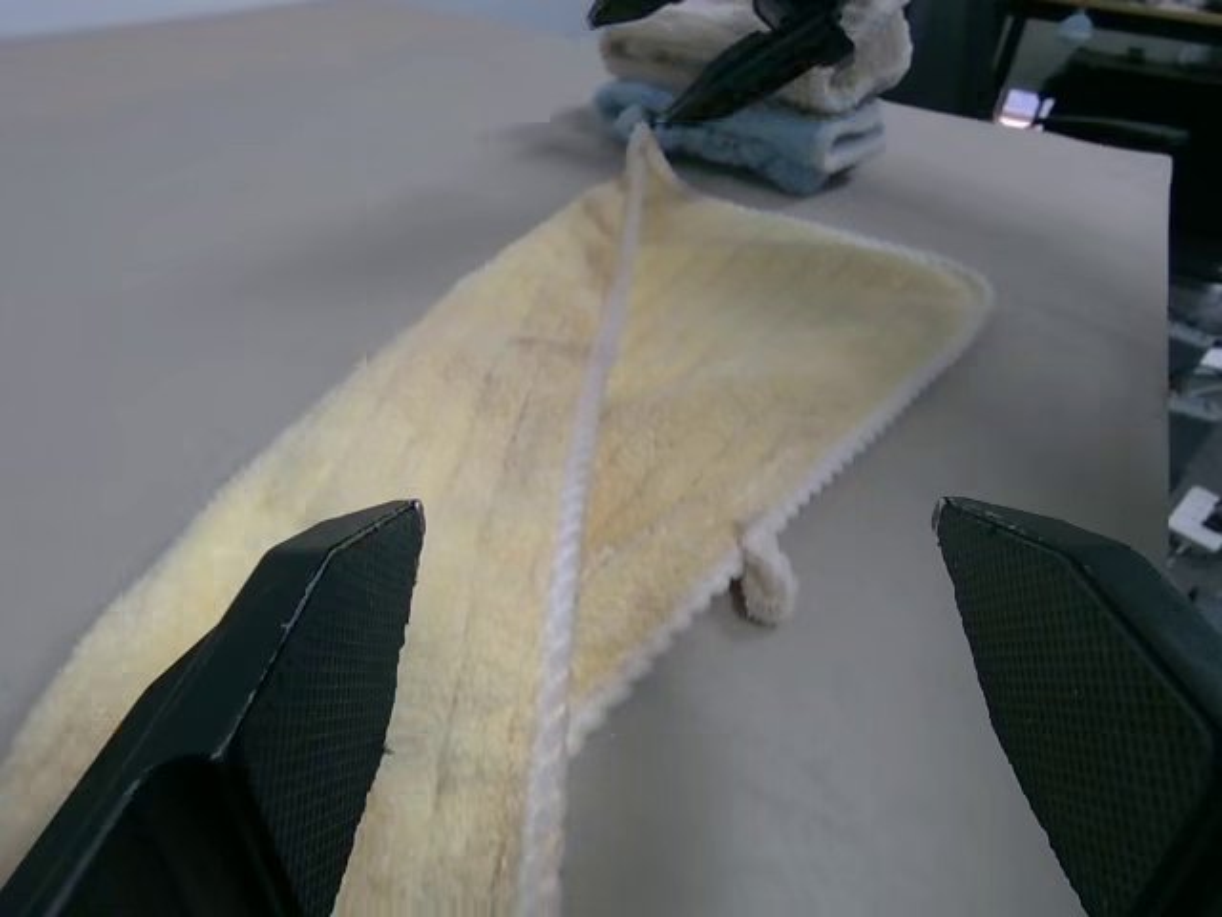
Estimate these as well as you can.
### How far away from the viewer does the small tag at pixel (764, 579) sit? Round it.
18 cm.

